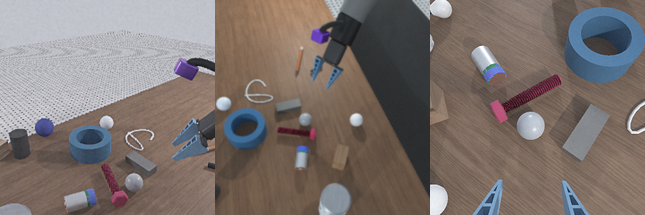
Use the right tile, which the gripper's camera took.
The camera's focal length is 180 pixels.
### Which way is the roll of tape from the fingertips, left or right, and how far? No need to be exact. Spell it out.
Thirteen centimetres to the right.

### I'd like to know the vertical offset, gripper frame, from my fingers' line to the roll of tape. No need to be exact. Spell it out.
Thirteen centimetres up.

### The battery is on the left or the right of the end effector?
Left.

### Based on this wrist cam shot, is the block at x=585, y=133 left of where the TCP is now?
No.

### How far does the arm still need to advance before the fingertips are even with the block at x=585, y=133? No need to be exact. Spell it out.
Eleven centimetres.

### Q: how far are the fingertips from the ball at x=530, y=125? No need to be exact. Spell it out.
Ten centimetres.

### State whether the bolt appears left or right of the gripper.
Left.

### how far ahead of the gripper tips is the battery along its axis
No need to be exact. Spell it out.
Seventeen centimetres.

